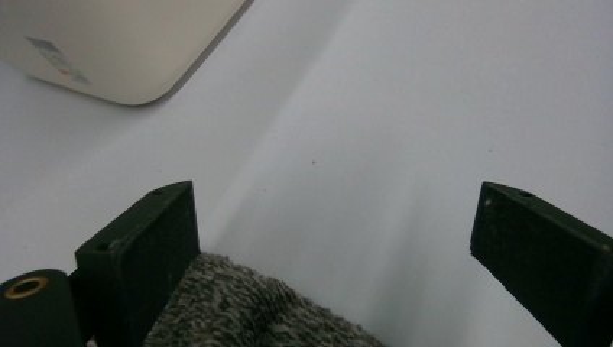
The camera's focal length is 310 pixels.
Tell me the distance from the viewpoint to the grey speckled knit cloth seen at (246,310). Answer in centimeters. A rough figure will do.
Approximately 14cm
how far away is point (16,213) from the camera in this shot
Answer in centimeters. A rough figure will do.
Approximately 20cm
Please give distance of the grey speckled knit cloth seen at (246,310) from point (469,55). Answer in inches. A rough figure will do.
Approximately 9in
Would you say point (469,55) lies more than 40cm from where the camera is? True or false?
False
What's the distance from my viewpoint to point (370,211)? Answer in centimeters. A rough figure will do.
Approximately 18cm
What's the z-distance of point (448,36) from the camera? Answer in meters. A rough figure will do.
Approximately 0.24m
